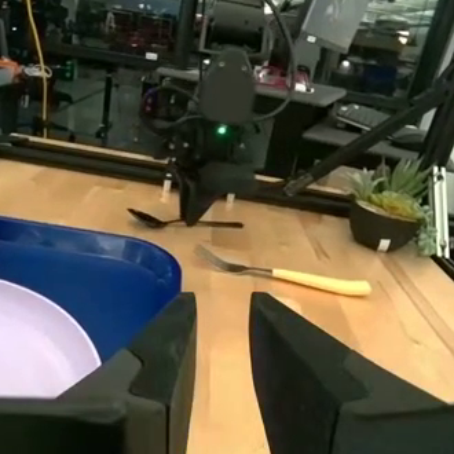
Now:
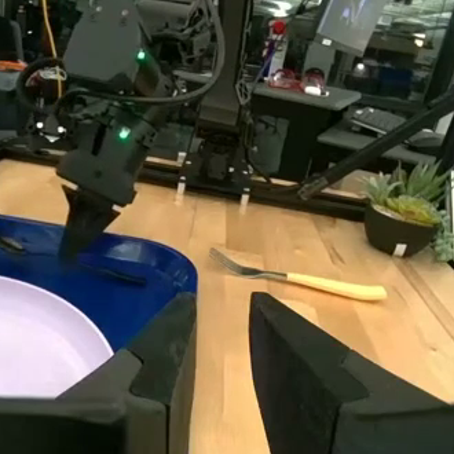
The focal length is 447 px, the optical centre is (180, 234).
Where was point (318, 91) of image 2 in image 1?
[303, 88]
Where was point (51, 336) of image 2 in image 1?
[36, 335]
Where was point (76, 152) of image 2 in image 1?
moved
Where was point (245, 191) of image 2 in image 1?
[231, 188]
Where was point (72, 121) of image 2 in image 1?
moved
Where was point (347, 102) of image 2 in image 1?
[332, 99]
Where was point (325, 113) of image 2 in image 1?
[310, 110]
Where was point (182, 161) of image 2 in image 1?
[168, 158]
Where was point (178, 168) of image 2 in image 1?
[163, 165]
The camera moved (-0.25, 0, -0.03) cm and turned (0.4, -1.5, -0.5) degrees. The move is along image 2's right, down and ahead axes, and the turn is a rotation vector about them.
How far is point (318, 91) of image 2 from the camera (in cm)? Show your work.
Same point in image 1: (303, 88)
Lens distortion: small
With the camera's turn undone = (303, 88) rotated by (-0.4, 1.5, 0.5) degrees = (317, 91)
Shift in x = 317 − 318 = -1 px, too small to triangulate
Depth ≈ 167.3 cm
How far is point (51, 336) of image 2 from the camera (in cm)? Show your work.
Same point in image 1: (36, 335)
Lens distortion: small
With the camera's turn undone = (36, 335) rotated by (-0.4, 1.5, 0.5) degrees = (48, 336)
Shift in x = 48 − 51 = -3 px, too small to triangulate
Depth ≈ 33.8 cm
